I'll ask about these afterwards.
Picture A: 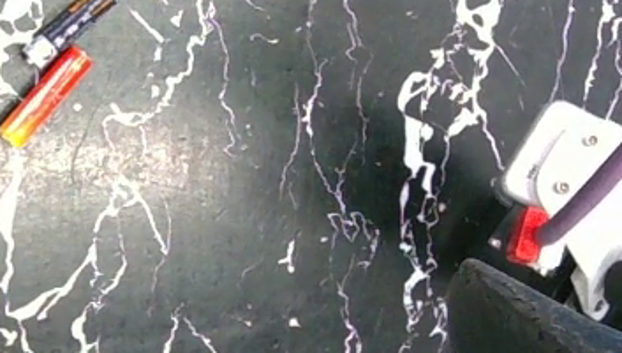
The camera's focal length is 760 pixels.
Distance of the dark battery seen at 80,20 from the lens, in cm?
Around 27.0cm.
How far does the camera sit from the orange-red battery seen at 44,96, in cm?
Around 26.7cm.
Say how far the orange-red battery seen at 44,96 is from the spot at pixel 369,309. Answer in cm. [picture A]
Around 20.2cm.
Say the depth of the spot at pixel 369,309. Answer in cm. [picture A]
Around 39.3cm.
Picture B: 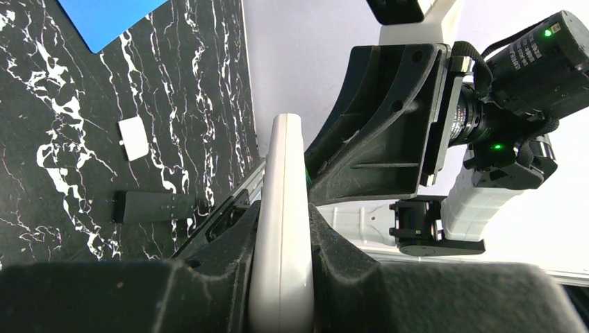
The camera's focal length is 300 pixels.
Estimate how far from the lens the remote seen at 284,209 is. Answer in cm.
Around 9.7cm.
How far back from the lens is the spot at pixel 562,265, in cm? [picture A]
Around 31.4cm.
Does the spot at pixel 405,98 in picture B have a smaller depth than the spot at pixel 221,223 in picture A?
Yes.
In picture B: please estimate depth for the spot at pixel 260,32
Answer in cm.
Around 75.8cm.
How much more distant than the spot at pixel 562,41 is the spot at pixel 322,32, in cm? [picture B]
Around 53.3cm.
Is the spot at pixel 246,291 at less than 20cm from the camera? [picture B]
Yes.
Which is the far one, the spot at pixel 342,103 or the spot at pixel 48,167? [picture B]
The spot at pixel 48,167.
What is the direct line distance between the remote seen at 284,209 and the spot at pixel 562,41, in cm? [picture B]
Around 22.3cm.
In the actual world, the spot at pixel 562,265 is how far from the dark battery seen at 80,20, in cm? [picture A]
Around 21.0cm.
